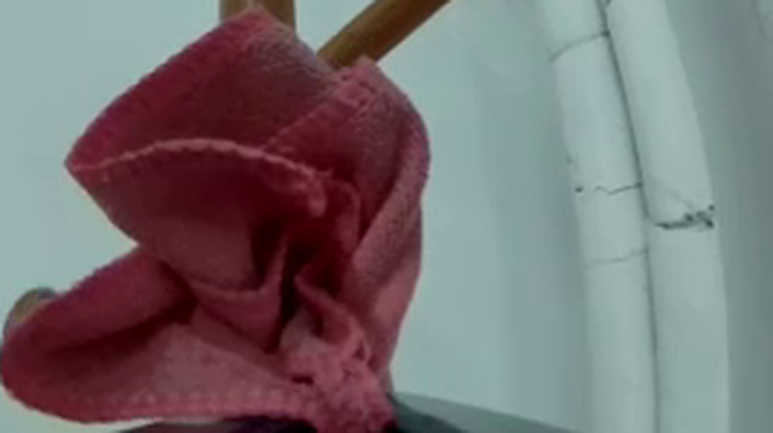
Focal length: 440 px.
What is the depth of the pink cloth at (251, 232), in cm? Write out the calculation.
Physical size ≈ 7.1 cm
Edges: (180, 418), (319, 60)
Apparent size = √((319 − 180)² + (418 − 60)²) = 384 px
Distance from the camera = focal length × physical size / apparent size = 440 × 7.1 / 384 = 8.1 cm
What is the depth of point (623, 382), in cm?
25.4
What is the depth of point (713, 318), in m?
0.213
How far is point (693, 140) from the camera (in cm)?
22.9
